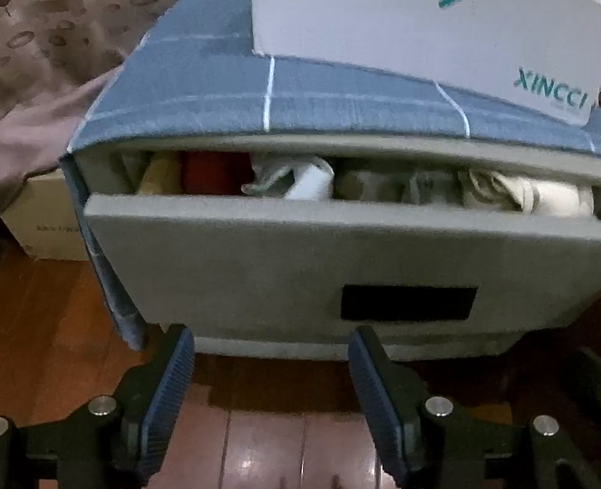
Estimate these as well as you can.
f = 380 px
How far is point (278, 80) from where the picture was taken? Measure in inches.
Maybe 9.5 in.
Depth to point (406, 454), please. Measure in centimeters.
It's roughly 7.1 cm from the lens.
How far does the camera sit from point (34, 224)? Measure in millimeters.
That's 574 mm.
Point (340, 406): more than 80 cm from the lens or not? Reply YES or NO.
NO.
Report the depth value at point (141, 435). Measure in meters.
Somewhere near 0.069 m.
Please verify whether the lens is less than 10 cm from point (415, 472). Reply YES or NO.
YES.
